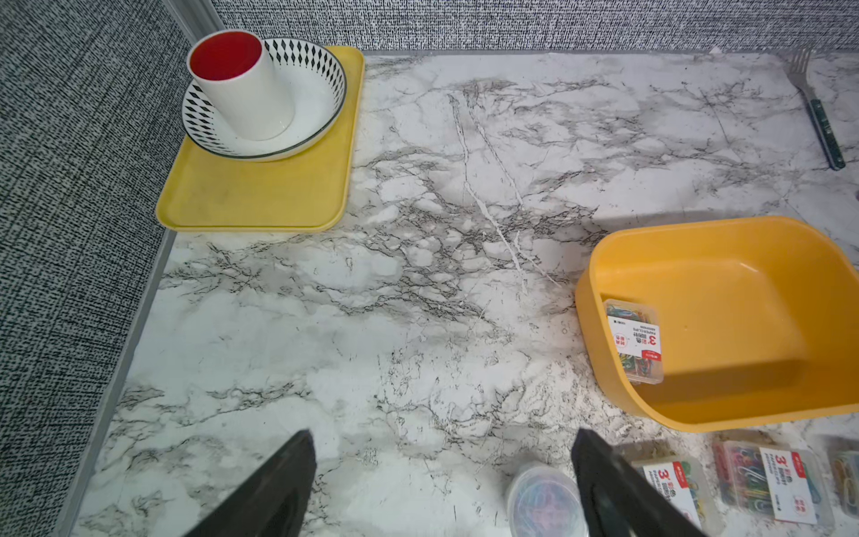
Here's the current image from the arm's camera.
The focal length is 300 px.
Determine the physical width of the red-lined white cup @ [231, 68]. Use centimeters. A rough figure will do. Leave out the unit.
8

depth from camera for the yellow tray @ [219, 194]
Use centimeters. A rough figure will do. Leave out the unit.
36

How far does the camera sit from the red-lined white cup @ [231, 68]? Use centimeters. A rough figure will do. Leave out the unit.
34

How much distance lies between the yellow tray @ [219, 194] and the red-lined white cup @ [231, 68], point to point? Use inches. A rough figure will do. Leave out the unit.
5

